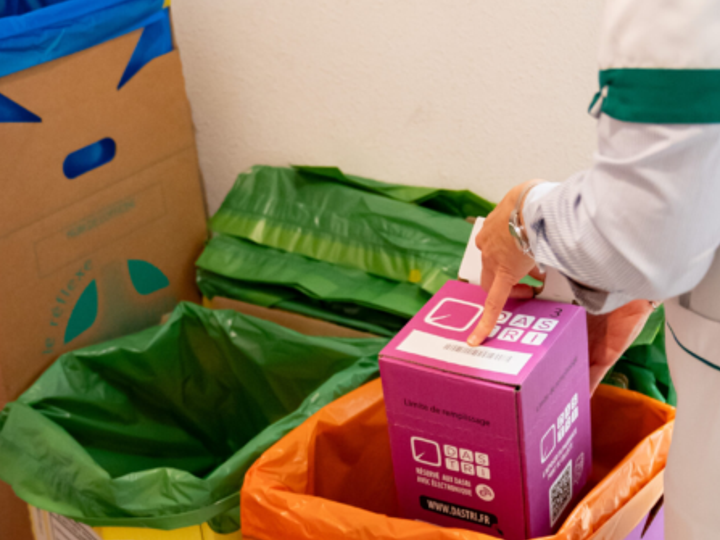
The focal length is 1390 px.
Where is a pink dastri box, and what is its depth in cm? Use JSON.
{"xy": [490, 415], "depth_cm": 153.6}
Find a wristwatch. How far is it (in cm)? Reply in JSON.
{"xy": [517, 224], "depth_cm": 134.4}
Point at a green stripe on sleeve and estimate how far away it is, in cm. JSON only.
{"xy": [680, 95], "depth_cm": 114.0}
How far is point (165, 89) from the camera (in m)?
2.233
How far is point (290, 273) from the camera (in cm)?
220.8
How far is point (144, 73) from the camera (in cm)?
218.4
